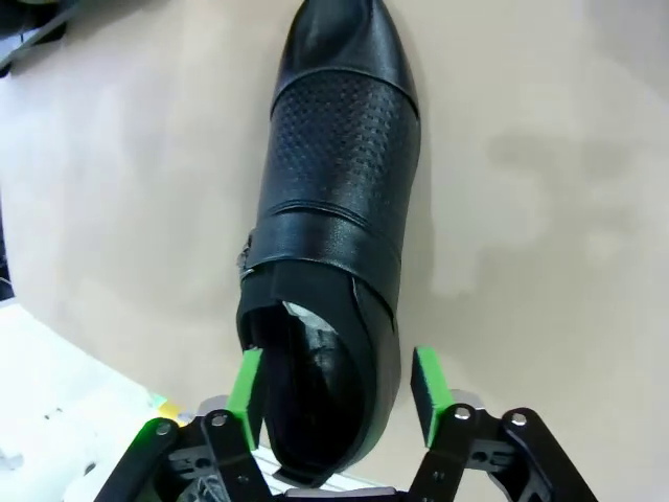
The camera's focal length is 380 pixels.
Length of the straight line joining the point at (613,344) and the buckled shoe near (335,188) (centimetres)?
about 18.6 cm

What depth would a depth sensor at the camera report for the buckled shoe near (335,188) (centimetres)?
about 15.8 cm

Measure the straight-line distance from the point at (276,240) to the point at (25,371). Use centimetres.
about 60.3 cm

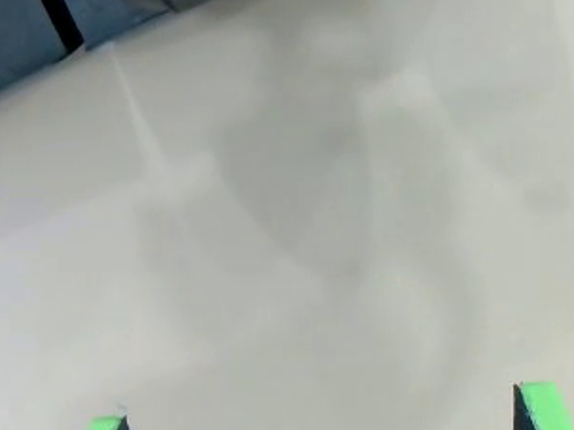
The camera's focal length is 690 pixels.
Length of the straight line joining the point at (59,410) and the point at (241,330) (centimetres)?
about 12.8 cm

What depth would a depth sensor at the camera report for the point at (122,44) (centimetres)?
about 35.0 cm

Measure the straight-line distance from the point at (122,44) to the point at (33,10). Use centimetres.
about 7.4 cm

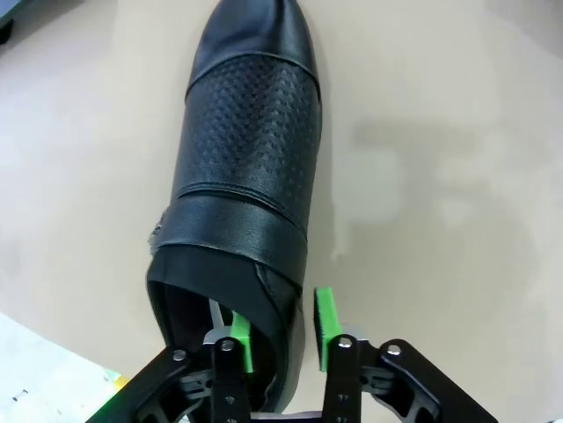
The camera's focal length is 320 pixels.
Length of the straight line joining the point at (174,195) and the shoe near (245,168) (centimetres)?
about 3.5 cm

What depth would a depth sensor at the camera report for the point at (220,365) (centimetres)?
about 8.8 cm

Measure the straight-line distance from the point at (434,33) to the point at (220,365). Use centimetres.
about 20.4 cm

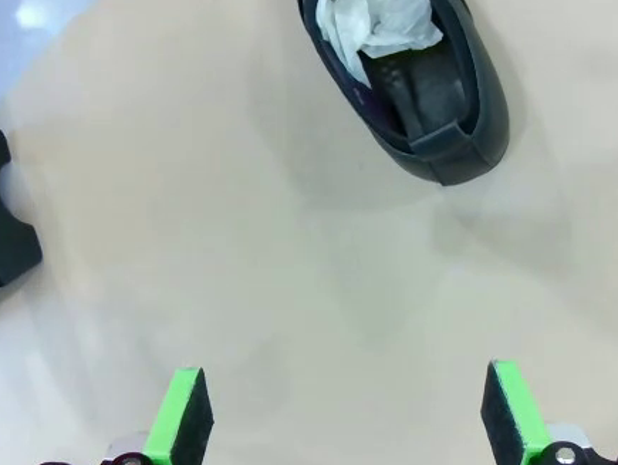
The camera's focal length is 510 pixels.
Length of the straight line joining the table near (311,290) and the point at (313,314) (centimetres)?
about 1.8 cm

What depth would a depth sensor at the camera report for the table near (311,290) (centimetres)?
about 36.5 cm

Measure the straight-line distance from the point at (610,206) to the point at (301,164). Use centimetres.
about 20.6 cm

